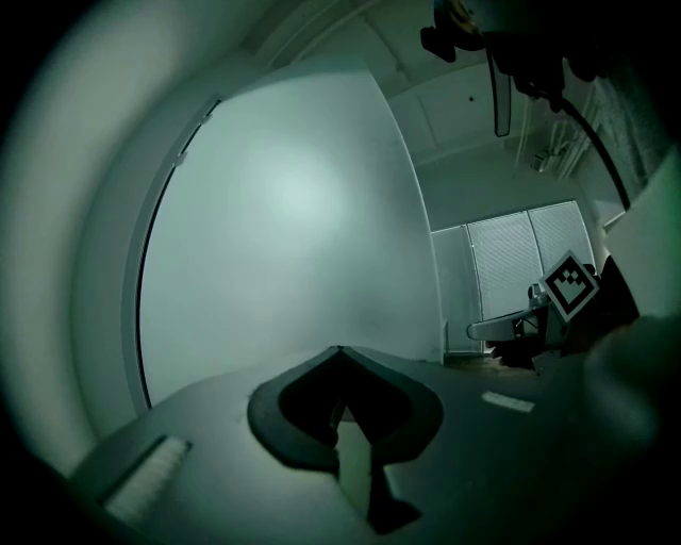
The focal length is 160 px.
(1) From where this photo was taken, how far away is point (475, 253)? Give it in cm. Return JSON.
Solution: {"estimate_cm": 217.3}
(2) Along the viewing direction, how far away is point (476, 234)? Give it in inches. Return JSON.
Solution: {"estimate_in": 85.8}
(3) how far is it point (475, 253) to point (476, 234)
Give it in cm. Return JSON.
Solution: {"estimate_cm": 32.8}
